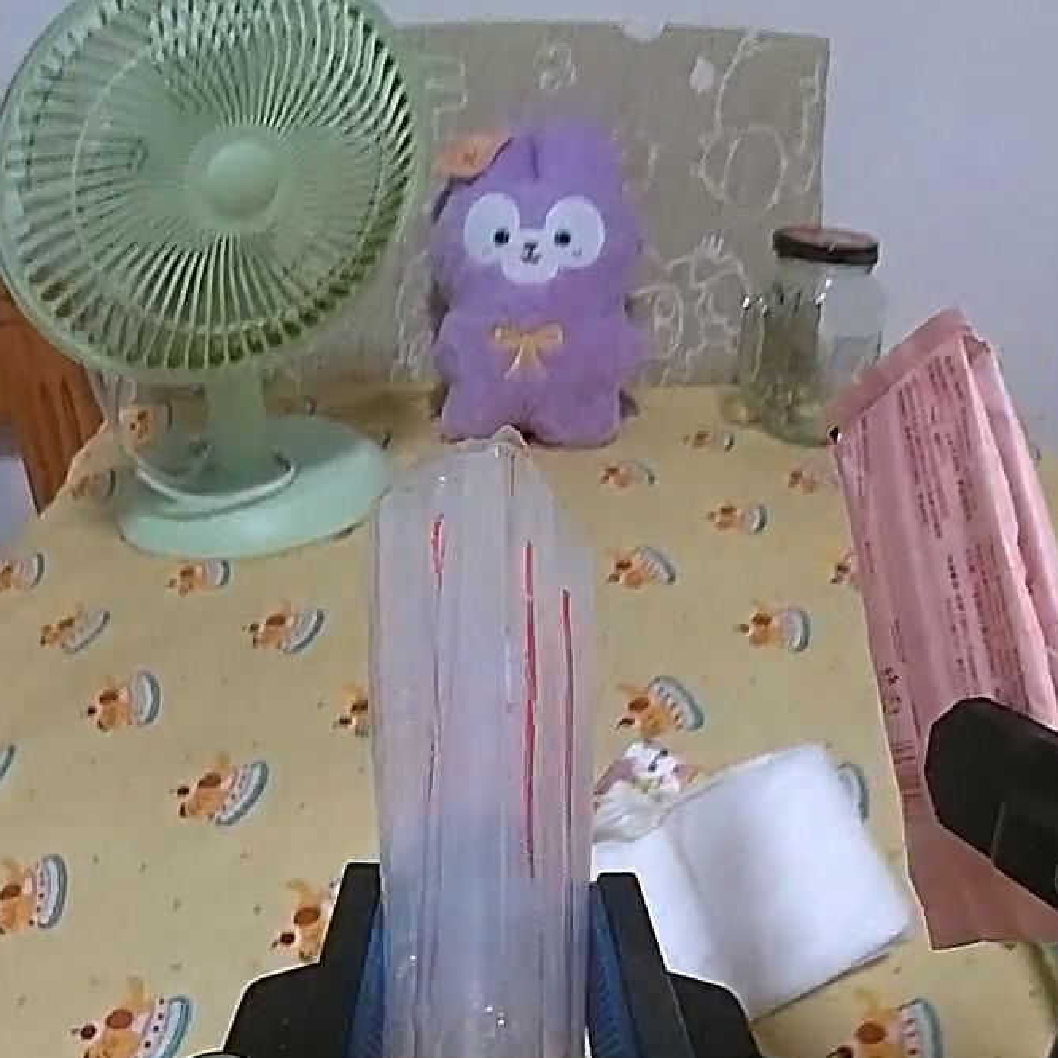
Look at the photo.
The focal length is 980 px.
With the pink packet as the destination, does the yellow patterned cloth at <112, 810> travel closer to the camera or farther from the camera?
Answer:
closer
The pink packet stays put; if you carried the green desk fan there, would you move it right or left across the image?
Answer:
right
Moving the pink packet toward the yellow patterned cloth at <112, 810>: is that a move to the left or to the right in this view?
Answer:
left
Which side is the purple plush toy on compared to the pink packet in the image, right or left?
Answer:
left
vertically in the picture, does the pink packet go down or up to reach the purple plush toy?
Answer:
up
